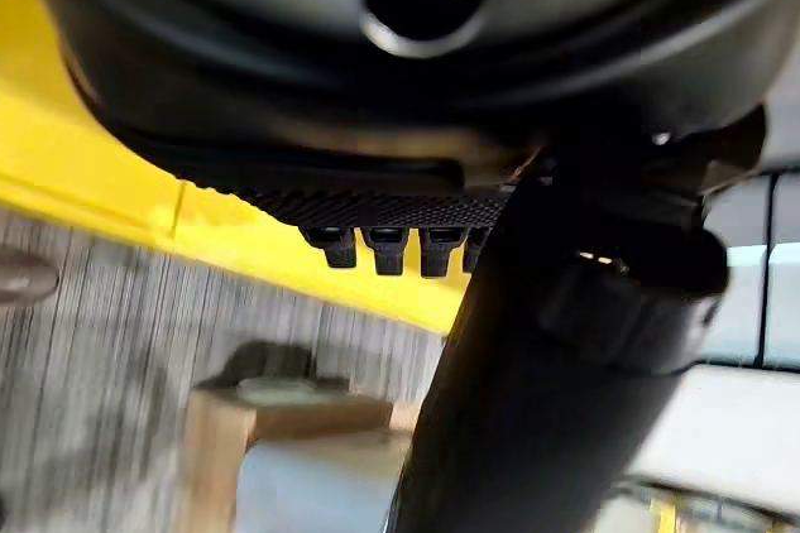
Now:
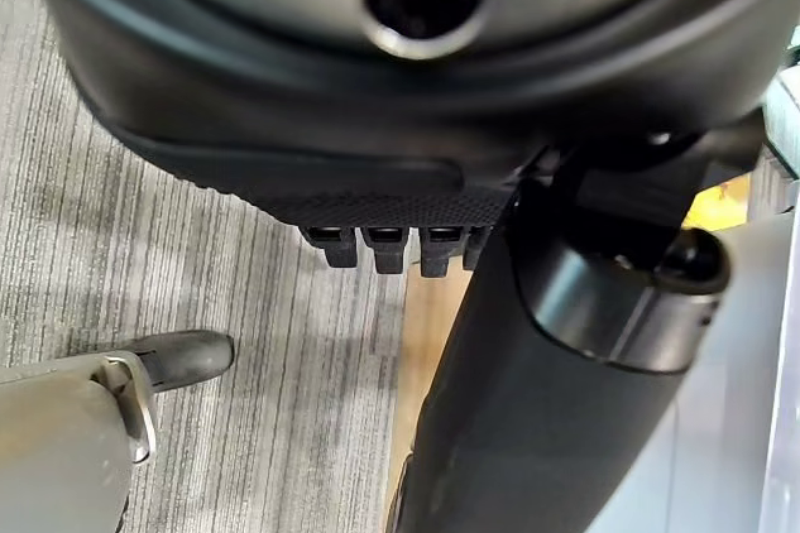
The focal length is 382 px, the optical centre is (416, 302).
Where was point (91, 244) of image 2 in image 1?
out of view
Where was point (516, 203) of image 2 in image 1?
on the gripper
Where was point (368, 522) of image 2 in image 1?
out of view
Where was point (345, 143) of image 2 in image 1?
on the gripper
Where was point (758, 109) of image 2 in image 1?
on the gripper
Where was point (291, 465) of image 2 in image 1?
out of view
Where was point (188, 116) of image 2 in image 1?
on the gripper
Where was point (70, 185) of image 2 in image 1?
out of view
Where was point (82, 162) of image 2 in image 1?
out of view
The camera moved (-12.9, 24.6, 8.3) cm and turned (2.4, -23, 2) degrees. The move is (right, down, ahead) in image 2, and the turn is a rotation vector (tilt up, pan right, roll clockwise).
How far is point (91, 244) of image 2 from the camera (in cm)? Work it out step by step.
Match in image 1: out of view, so can't triangulate
Estimated depth ≈ 44.8 cm
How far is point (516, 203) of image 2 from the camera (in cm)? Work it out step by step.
Match in image 1: it moves with the camera, so can't triangulate
Estimated depth ≈ 7.4 cm
